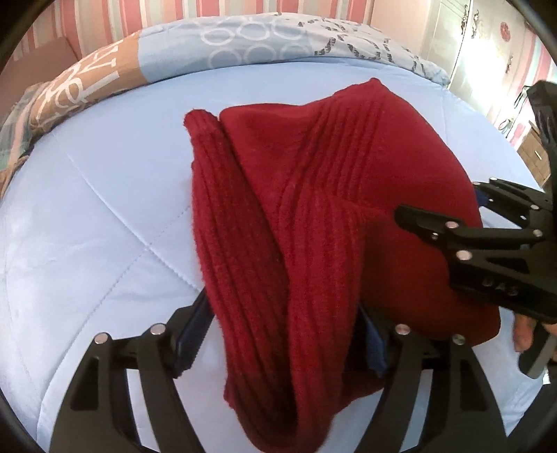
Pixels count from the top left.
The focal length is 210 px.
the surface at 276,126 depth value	14.3 cm
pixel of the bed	104,216
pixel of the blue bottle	No blue bottle in this image
